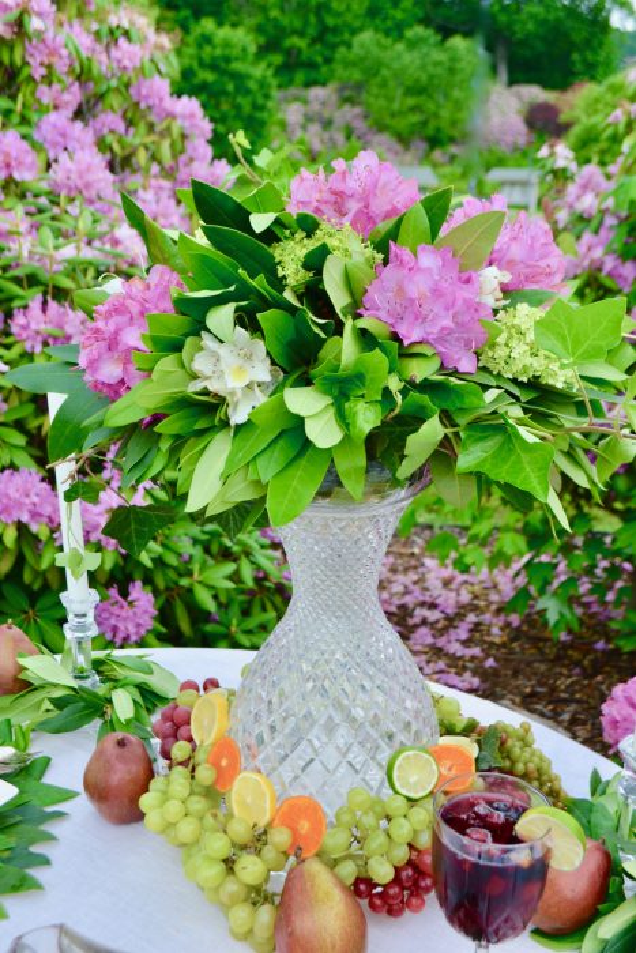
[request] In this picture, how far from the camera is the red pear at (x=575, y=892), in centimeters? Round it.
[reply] 127 cm
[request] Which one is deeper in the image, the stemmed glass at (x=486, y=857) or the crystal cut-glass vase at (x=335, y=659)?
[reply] The crystal cut-glass vase
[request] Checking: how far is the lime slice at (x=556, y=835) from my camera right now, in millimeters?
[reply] 1222 mm
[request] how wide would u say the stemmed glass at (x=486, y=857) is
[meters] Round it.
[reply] 0.09 m
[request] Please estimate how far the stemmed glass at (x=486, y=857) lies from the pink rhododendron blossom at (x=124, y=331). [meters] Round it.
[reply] 0.53 m
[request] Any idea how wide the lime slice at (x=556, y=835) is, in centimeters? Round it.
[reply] 6 cm
